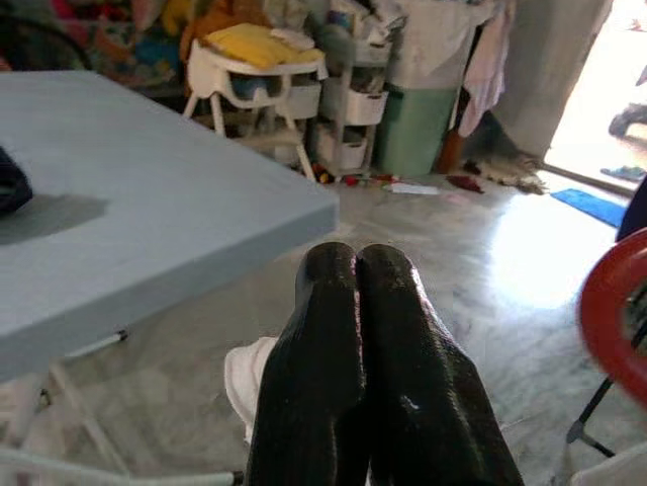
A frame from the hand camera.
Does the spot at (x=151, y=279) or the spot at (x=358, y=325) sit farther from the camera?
the spot at (x=151, y=279)

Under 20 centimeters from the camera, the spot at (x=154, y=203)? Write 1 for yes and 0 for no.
0

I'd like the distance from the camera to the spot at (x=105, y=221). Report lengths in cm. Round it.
41 centimeters

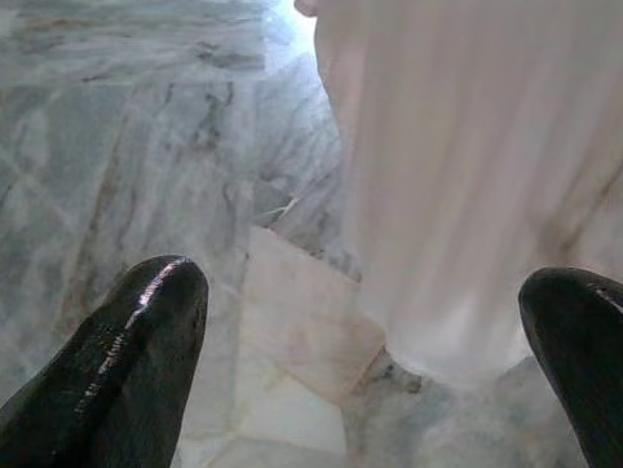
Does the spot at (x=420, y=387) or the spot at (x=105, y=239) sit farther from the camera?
the spot at (x=105, y=239)

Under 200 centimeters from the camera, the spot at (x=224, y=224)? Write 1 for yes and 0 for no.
1

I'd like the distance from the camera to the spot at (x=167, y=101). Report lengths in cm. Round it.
118 centimeters

